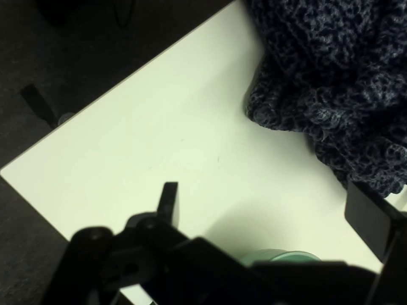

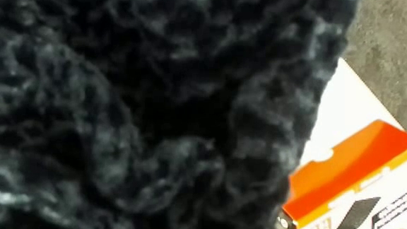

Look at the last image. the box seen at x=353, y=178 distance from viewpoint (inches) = 21.7
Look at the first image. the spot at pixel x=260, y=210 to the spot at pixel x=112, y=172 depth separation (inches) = 3.9
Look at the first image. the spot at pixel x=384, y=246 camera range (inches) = 5.1
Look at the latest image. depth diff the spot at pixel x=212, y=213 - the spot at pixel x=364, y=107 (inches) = -17.8
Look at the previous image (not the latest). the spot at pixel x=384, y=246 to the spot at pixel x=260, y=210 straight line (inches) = 13.4
